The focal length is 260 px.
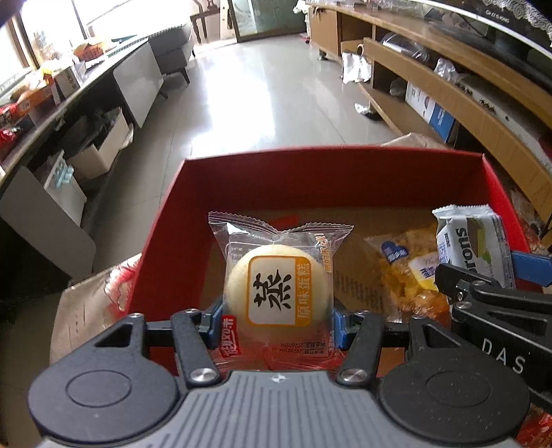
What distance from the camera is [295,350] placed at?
0.380ft

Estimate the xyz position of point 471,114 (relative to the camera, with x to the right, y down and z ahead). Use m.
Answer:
(0.335, -0.217, 0.312)

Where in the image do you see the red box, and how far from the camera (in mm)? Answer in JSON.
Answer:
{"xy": [166, 221], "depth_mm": 186}

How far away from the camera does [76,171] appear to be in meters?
0.57

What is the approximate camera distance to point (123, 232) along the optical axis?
653 millimetres

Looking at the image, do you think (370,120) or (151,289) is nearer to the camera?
(151,289)

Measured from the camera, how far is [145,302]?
0.511 feet

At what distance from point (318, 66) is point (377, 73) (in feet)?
2.31

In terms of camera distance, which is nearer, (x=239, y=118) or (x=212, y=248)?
(x=212, y=248)

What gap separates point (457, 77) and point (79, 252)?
83.8cm

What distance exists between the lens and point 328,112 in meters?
0.86

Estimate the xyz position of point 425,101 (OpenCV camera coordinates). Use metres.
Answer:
(0.394, -0.370, 0.531)

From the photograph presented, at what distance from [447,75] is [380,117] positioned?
1.569ft

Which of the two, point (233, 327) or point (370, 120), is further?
point (370, 120)

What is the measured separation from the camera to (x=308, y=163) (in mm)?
207

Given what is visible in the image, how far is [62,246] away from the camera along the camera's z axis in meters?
0.37

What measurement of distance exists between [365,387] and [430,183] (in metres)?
0.21

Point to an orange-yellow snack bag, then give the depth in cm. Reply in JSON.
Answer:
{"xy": [411, 272], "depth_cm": 15.7}

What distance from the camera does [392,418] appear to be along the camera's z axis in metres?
0.04
